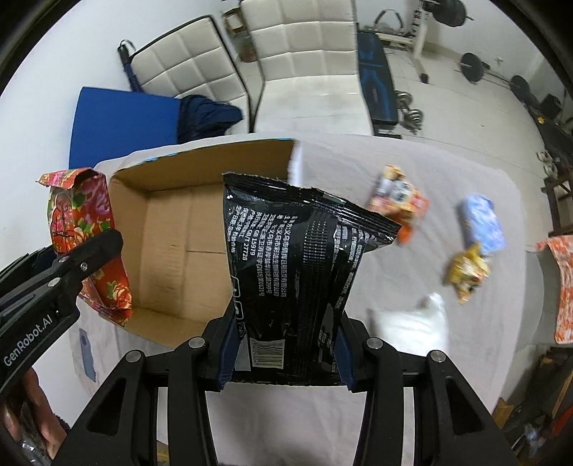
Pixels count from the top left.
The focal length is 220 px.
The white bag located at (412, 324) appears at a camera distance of twenty-four centimetres.
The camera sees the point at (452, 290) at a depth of twenty-six centimetres.
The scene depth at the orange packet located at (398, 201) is twenty-six centimetres.
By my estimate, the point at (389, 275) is twenty-nine centimetres from the camera.
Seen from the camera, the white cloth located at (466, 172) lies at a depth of twenty-eight centimetres.
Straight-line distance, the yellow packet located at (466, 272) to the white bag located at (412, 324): twelve centimetres.
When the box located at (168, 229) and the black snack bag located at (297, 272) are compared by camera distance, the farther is the box.
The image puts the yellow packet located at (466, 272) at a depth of twenty-four centimetres.
